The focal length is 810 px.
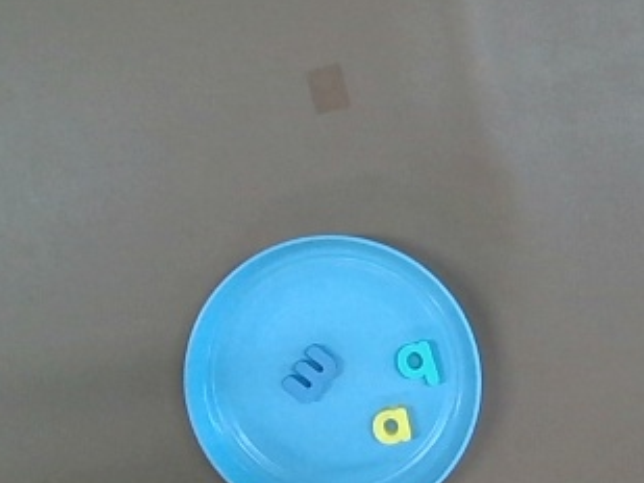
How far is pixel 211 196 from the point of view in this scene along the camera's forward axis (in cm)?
56.4

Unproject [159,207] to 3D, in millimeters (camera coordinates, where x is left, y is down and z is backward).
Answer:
(110, -23, -569)

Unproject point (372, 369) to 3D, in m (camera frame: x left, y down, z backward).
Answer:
(-0.035, 0.088, -0.551)

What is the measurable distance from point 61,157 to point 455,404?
1.044 ft

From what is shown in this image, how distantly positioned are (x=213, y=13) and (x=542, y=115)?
9.06 inches

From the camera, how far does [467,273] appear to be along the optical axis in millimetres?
543

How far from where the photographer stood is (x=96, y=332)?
1.903 ft

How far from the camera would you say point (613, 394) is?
1.753 feet

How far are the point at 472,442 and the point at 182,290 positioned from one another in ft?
0.744

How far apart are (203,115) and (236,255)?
97 millimetres

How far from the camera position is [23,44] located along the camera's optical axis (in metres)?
0.575

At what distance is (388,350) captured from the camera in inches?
21.60

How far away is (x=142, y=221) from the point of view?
57.1 centimetres

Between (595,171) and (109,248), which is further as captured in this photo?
(109,248)

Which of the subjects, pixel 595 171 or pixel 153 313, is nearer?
pixel 595 171

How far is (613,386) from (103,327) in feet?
1.170

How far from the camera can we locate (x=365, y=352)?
55.1 cm

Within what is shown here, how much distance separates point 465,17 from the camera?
0.534m

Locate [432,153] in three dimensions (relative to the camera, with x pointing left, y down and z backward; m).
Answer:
(-0.075, -0.059, -0.542)

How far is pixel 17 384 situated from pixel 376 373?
255 mm
